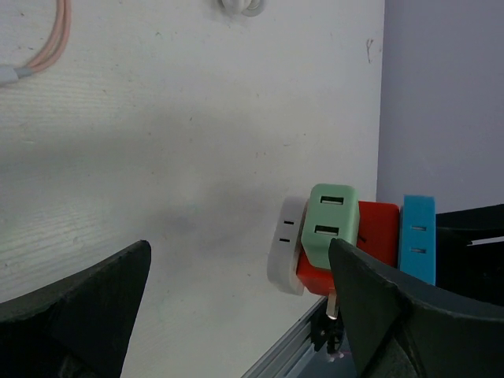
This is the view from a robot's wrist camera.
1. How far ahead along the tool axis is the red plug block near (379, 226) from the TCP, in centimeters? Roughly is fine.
3cm.
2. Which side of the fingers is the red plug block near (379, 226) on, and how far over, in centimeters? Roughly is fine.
Right by 8cm.
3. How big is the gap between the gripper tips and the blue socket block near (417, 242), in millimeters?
94mm.
